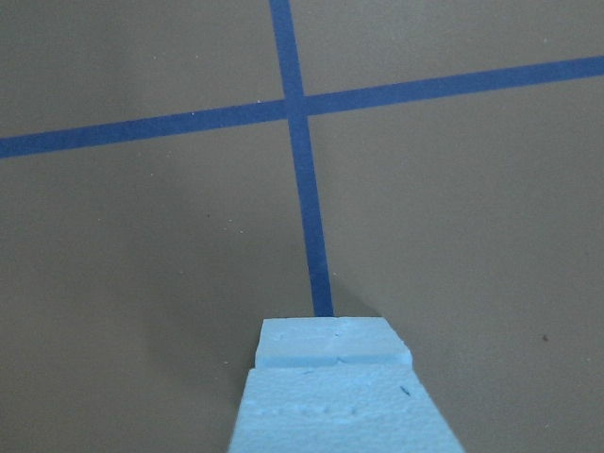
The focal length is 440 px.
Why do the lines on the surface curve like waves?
They don't; they're straight.

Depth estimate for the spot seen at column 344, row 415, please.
4.8 inches

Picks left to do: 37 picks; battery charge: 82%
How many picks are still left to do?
There are 37 picks left to do.

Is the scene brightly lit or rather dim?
The scene looks rather dim, with muted lighting.

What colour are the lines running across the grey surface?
The lines are dark blue.

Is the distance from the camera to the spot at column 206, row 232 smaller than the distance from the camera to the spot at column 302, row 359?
No

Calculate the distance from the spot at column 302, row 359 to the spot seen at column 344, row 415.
1.7 inches

